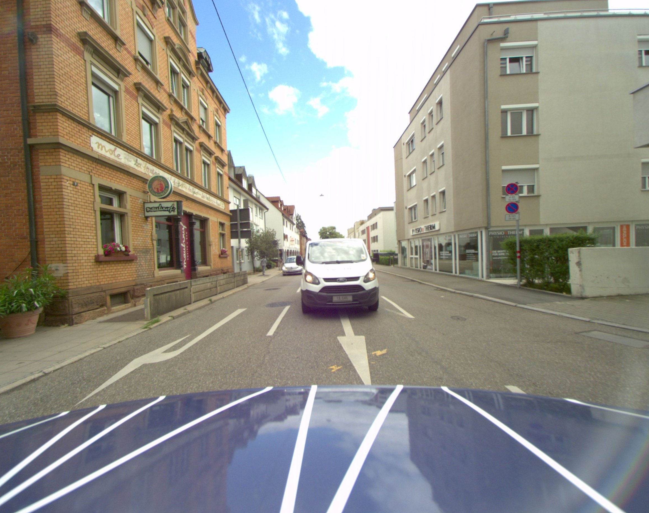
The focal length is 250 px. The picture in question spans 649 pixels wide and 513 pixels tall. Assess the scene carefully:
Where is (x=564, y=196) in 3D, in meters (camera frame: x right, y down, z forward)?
(10.85, -2.70, 11.97)

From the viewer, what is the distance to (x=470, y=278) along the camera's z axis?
530 inches

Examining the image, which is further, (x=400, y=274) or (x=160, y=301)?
(x=400, y=274)

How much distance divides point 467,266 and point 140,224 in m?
15.4

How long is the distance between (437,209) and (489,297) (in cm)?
918

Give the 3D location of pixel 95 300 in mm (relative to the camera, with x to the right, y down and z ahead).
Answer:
(-6099, 1164, 6469)

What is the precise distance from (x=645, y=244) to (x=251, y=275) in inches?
1109

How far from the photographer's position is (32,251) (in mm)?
5699

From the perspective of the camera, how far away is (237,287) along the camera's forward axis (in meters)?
12.7

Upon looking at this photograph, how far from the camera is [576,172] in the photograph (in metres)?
12.0

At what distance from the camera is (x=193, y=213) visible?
11.9 m

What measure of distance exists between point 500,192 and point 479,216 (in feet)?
4.35

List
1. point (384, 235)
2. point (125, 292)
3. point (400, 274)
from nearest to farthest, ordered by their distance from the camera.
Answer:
1. point (125, 292)
2. point (400, 274)
3. point (384, 235)

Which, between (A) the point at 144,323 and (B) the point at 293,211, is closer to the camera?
(A) the point at 144,323

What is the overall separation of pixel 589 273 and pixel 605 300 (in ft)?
2.67

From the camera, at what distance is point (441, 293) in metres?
10.5

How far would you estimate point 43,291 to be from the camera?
209 inches

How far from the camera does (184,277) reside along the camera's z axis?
1089 centimetres

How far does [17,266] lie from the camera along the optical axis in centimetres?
575

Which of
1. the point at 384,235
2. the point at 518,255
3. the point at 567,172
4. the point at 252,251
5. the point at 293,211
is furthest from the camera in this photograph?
the point at 293,211

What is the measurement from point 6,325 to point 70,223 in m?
2.48

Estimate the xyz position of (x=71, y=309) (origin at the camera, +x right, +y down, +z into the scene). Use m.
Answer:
(-6.08, 1.27, 5.83)
